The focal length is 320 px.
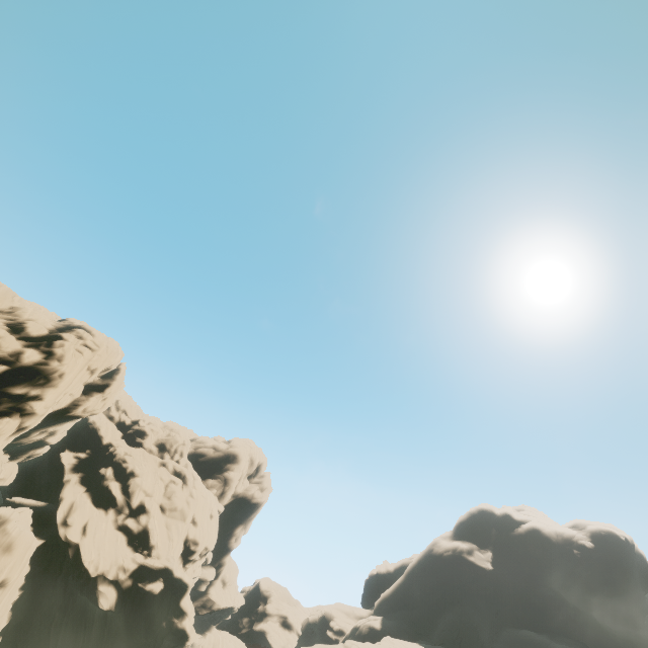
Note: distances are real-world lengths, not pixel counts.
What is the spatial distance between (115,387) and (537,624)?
8158cm

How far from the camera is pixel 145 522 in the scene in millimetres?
45375

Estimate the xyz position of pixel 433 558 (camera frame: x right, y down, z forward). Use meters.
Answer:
(23.42, 49.96, 69.06)

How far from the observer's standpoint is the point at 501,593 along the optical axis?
198 ft

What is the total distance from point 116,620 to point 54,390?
26.8m

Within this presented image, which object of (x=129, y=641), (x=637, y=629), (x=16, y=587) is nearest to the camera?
(x=16, y=587)

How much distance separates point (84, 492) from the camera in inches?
1770

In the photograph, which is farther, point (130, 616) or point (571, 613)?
point (571, 613)

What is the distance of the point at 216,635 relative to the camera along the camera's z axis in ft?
252

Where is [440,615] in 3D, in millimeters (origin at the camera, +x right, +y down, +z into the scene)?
(21803, 54271, 60406)

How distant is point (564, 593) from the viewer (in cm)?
6006

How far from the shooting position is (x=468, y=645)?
5319 cm

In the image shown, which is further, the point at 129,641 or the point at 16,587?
the point at 129,641

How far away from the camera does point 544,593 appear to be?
59.6m

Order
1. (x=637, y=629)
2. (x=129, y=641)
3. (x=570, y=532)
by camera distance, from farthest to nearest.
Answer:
(x=570, y=532) > (x=637, y=629) > (x=129, y=641)

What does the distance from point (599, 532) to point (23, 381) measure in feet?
332

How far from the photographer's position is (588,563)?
61844 millimetres

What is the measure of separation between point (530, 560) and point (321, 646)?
51.5 metres

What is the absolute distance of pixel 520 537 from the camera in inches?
2832

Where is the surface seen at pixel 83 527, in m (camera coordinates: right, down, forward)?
(-29.71, 25.08, 40.03)

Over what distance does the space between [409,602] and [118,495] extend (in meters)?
60.8

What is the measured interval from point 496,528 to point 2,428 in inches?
3659

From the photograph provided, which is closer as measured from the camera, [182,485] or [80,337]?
[80,337]
